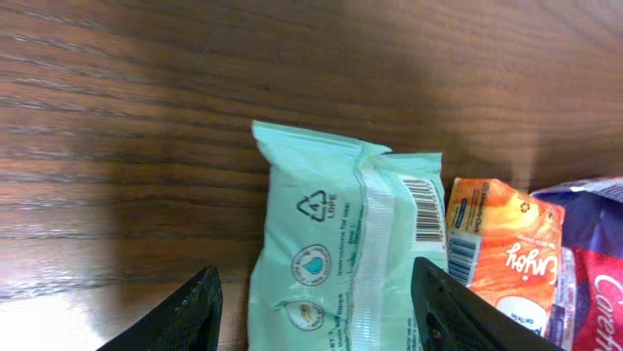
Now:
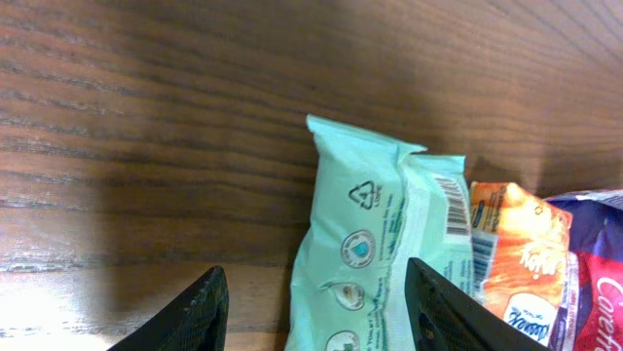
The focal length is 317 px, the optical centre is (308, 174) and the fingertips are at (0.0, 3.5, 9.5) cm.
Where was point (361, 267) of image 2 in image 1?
[316, 285]
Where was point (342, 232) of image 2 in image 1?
[292, 247]
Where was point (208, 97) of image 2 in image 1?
[146, 106]
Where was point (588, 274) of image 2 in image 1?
[584, 272]
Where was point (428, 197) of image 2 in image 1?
[393, 203]
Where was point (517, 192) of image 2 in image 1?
[500, 189]
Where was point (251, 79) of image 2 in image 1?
[196, 84]
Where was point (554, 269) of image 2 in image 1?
[544, 269]
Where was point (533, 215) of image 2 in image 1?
[519, 213]
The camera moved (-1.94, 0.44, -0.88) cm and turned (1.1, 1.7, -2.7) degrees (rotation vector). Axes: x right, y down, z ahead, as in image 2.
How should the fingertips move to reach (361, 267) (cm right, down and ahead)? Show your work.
Match in image 1: (316, 285)
Lens distortion: small
With the camera's turn undone = (316, 285) rotated by (-1.1, -1.7, 2.7) degrees = (301, 292)
Shift in x = 301 - 361 = -60 px
Pixels from centre = 301 - 308 = -7 px
Depth = (focal length * move right - pixels from centre * move ahead) / shift = (317 * (-1.94) - (-7) * (-0.88)) / (-60) = (-614.98 - 6.16) / (-60) = -621.14 / (-60) = 10.4 cm
Right of the camera = (x - centre x) * depth / focal length = (361 - 308) * 10.4 / 317 = 1.7 cm
Down from the camera = (y - centre y) * depth / focal length = (267 - 174) * 10.4 / 317 = 3.1 cm
From the fingertips = (right, down, depth) - fingertips = (1.7, 3.1, 10.4) - (0.0, 3.5, 9.5) = (1.7, -0.4, 0.9) cm
Is that point where the fingertips would close? maybe
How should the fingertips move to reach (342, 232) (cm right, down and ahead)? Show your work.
Match in image 1: (292, 247)
Lens distortion: small
With the camera's turn undone = (292, 247) rotated by (-1.1, -1.7, 2.7) degrees = (279, 253)
Shift in x = 279 - 342 = -63 px
Pixels from centre = 279 - 308 = -29 px
Depth = (focal length * move right - pixels from centre * move ahead) / shift = (317 * (-1.94) - (-29) * (-0.88)) / (-63) = (-614.98 - 25.52) / (-63) = -640.5 / (-63) = 10.2 cm
Right of the camera = (x - centre x) * depth / focal length = (342 - 308) * 10.2 / 317 = 1.1 cm
Down from the camera = (y - centre y) * depth / focal length = (232 - 174) * 10.2 / 317 = 1.9 cm
From the fingertips = (right, down, depth) - fingertips = (1.1, 1.9, 10.2) - (0.0, 3.5, 9.5) = (1.1, -1.6, 0.7) cm
Is that point where the fingertips would close? maybe
